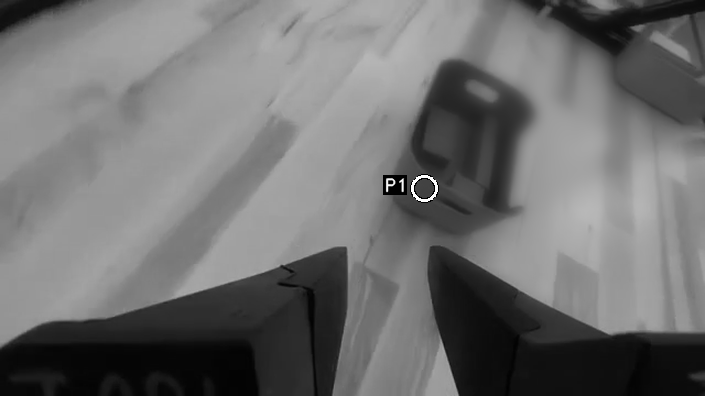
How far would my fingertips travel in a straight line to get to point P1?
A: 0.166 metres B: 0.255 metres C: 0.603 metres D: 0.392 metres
A
